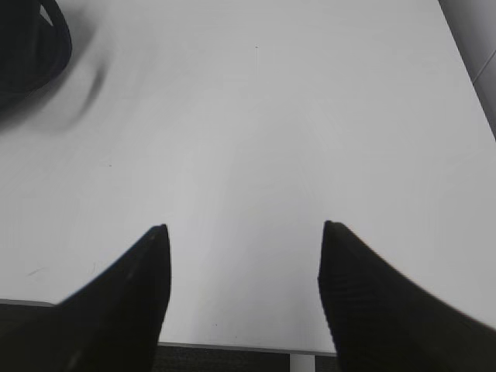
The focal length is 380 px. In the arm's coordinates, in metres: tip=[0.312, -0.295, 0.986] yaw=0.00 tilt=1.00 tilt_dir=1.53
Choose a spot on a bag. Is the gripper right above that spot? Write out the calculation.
Bag: pixel (35, 46)
Going straight down, the gripper lands at: (224, 352)
Gap right in the image ≈ -0.203 m
Gap up in the image ≈ 0.285 m
Image right, in the arm's axes = (cos(yaw), sin(yaw)) = (cos(0.00), sin(0.00)) = (1.000, 0.000)
Image up, in the arm's axes = (-sin(yaw), cos(yaw)) = (0.000, 1.000)
Move = gap right * image right + gap up * image up = -0.203 * (1.000, 0.000) + 0.285 * (0.000, 1.000) = (-0.203, 0.285) m
New position = tip + move = (0.312, -0.295) + (-0.203, 0.285) = (0.109, -0.010) m
Length of the move = sqrt((-0.203)^2 + 0.285^2) = 0.350 m
Lined up (within 0.02 m)? 0.350 >= 0.02, so no
